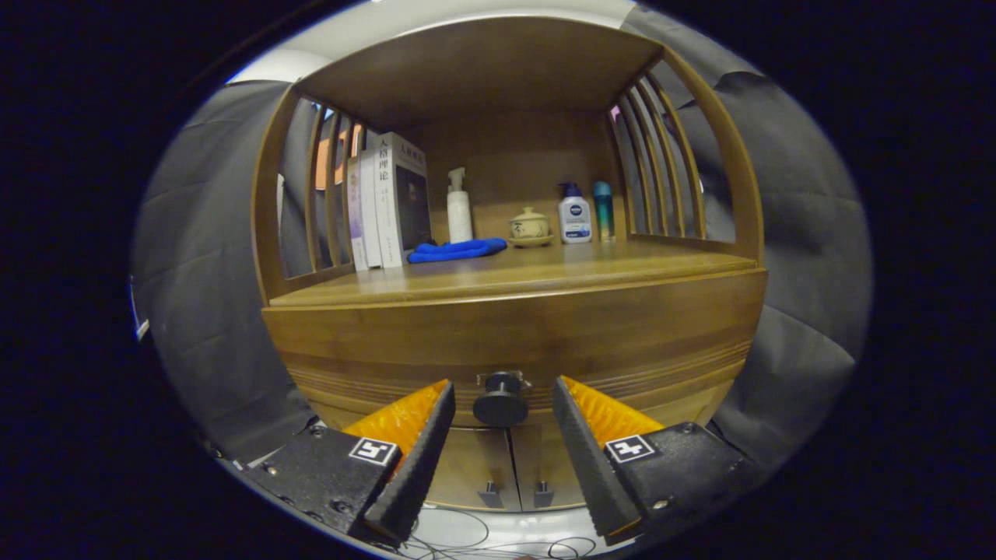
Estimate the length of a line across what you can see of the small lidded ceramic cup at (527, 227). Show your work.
Real span ≈ 7.0 cm
Edges: (510, 227), (549, 227)
Span in pixels = 549 - 510 = 39 px
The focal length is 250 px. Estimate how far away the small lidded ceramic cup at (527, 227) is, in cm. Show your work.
Depth = focal length × real span / span in pixels = 250 × 7.0 / 39 = 44.9 cm
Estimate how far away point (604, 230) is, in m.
0.476
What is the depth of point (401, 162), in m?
0.356
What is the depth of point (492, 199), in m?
0.486
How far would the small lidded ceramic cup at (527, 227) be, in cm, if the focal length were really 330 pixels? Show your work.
Depth = focal length × real span / span in pixels = 330 × 7.0 / 39 = 59.2 cm
